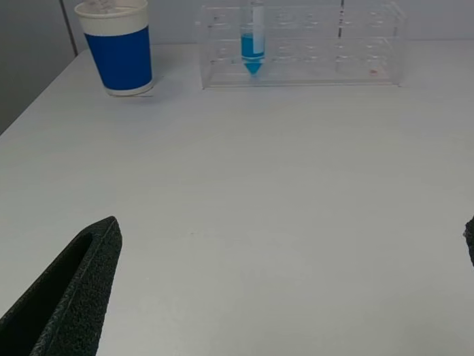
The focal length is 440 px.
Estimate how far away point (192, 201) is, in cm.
36.1
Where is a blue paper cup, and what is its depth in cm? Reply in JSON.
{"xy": [115, 28], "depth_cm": 46.7}
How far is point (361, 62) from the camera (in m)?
0.54
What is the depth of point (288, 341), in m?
0.26
